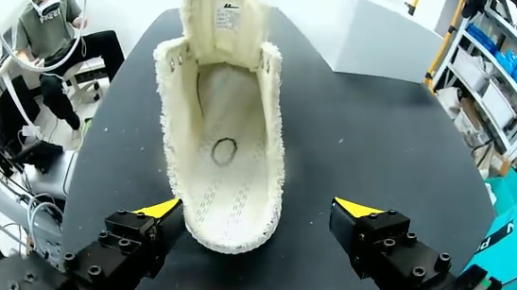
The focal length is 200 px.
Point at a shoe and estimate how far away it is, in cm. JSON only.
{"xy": [224, 129], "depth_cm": 19.5}
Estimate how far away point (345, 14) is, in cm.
25.4
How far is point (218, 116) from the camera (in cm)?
20.6
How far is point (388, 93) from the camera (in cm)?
30.3
